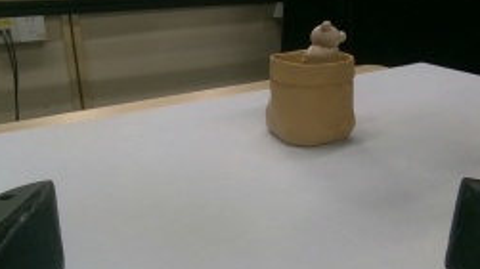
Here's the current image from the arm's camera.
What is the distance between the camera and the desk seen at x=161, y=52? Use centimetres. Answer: ~158.4cm
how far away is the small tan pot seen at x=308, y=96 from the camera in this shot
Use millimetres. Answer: ~367mm
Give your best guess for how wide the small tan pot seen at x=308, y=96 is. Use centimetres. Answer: ~7.3cm
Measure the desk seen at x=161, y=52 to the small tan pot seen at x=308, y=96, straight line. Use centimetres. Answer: ~130.7cm
